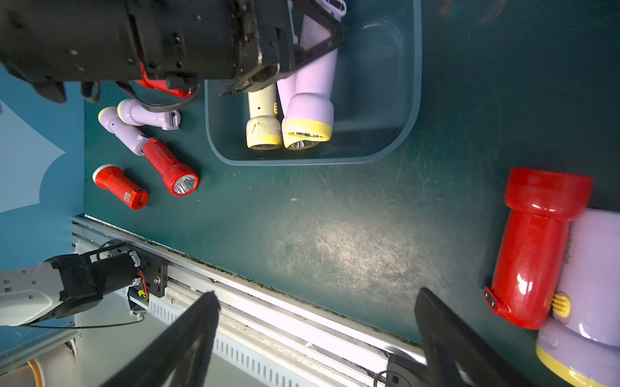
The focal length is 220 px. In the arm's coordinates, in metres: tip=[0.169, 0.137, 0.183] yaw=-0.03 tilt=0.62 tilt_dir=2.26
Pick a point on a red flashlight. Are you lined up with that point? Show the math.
Red flashlight: pixel (547, 198)
Where the gripper would land if it went straight down: (375, 229)
Gap right in the image ~ 0.131 m
Gap up in the image ~ 0.041 m
Image right, in the arm's axes = (cos(yaw), sin(yaw)) = (cos(-0.03), sin(-0.03)) = (1.000, -0.030)
Image up, in the arm's axes = (-sin(yaw), cos(yaw)) = (0.030, 1.000)
Move = gap right * image right + gap up * image up = 0.131 * (1.000, -0.030) + 0.041 * (0.030, 1.000) = (0.132, 0.037) m
Target = tip + move = (0.169, 0.137) + (0.132, 0.037) = (0.301, 0.174) m
Distance to move = sqrt(0.132**2 + 0.037**2) = 0.137 m
Lined up (within 0.02 m)? 0.137 >= 0.02, so no
